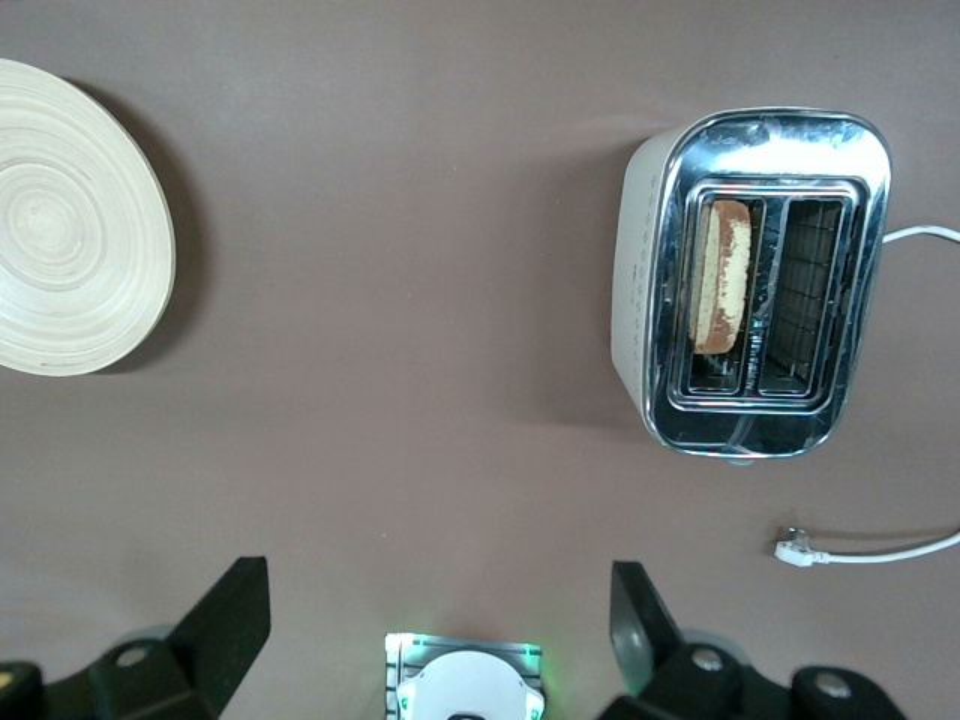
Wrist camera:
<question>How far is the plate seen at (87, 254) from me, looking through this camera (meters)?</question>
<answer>0.58m.</answer>
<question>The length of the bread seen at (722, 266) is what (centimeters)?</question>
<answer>10cm.</answer>
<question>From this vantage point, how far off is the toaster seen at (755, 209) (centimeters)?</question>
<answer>40cm.</answer>
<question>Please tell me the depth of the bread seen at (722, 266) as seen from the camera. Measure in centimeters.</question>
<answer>37cm.</answer>
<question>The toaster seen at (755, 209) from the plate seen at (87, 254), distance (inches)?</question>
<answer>24in.</answer>
